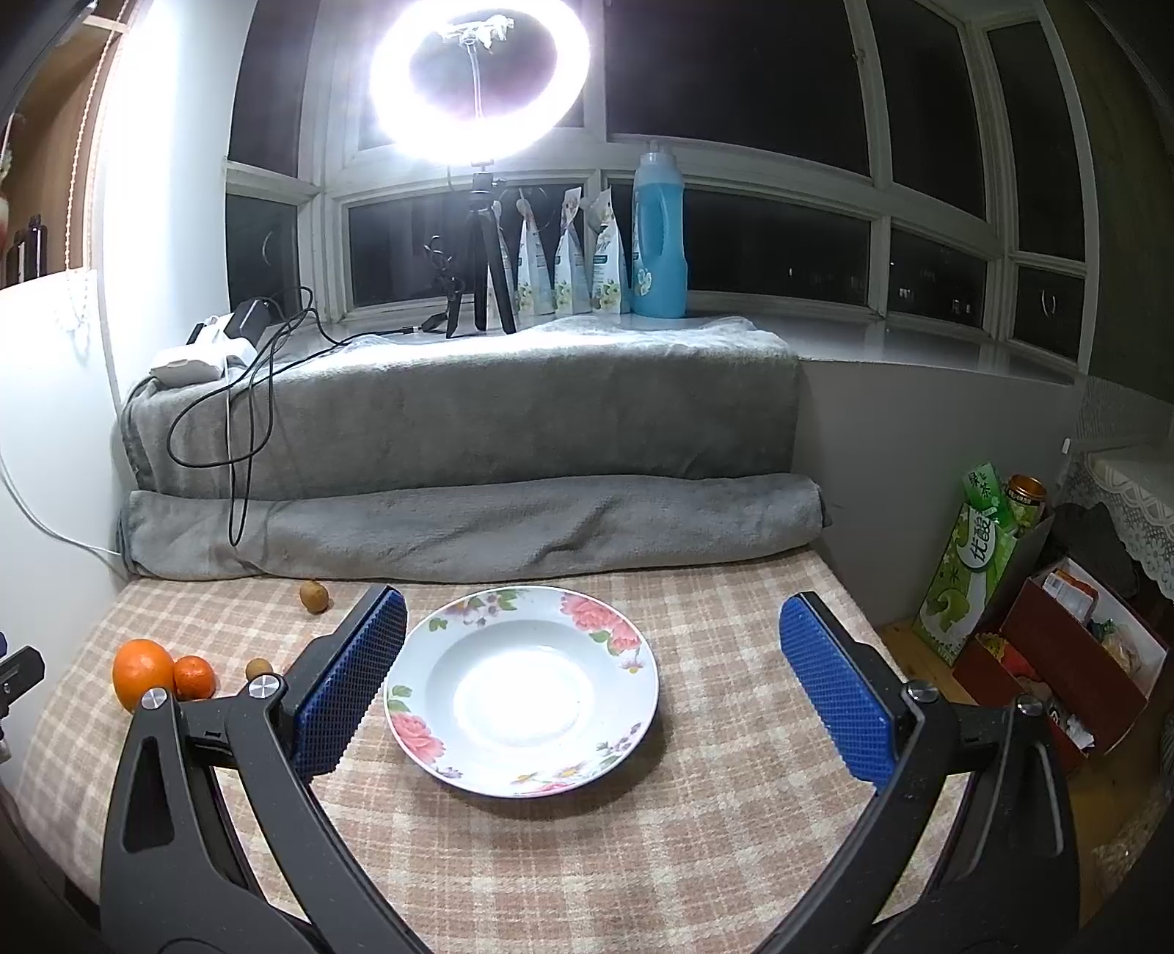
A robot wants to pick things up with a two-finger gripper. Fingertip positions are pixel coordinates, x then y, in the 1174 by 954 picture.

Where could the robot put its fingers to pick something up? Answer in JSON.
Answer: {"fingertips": [[291, 610], [340, 591]]}

